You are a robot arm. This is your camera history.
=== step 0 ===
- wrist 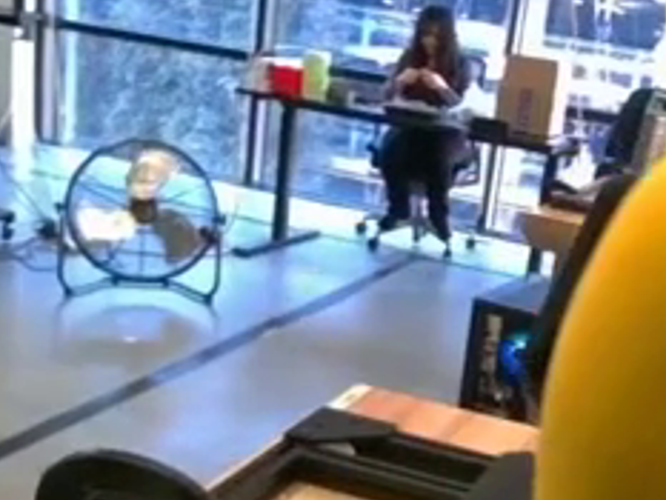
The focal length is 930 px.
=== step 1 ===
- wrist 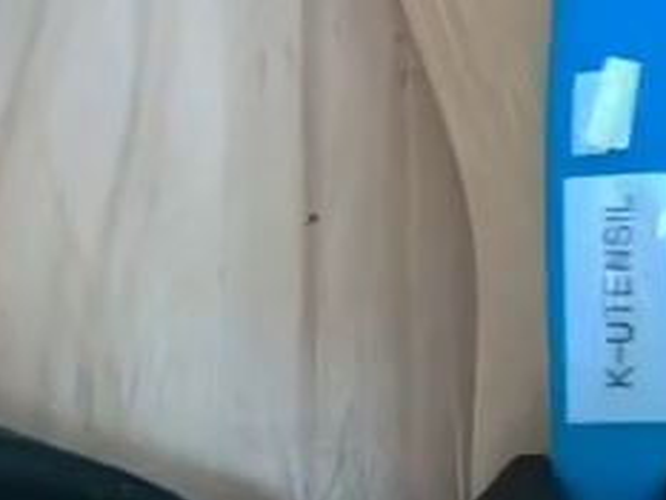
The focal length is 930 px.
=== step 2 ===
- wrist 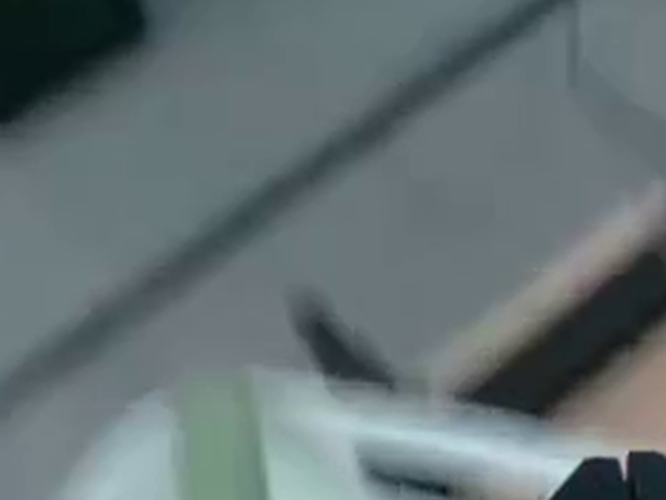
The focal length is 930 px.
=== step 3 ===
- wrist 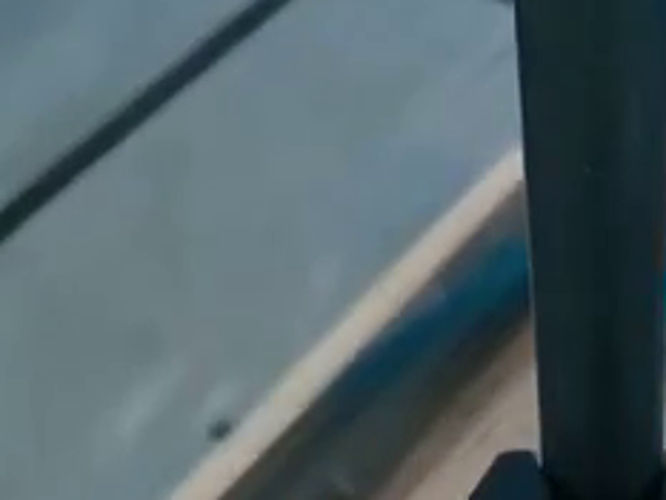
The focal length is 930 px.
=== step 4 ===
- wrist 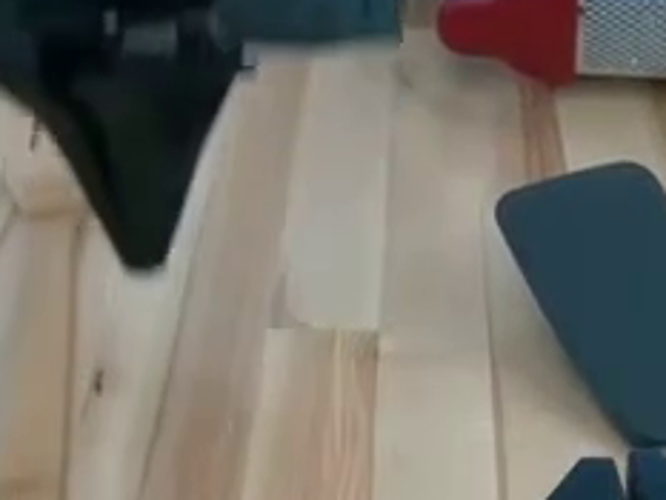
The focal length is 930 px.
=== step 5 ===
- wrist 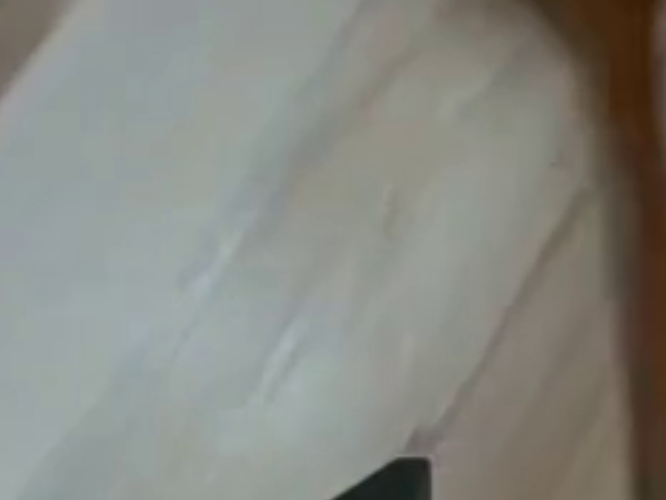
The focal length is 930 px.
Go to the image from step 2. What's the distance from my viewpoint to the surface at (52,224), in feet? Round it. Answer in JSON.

{"value_ft": 7}

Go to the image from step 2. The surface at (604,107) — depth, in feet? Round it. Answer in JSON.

{"value_ft": 5}

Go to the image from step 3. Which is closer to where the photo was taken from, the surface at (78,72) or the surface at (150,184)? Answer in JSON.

{"value": "surface at (150,184)"}

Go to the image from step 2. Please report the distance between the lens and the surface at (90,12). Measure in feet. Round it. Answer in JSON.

{"value_ft": 8}

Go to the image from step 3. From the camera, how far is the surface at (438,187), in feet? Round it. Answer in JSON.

{"value_ft": 5}

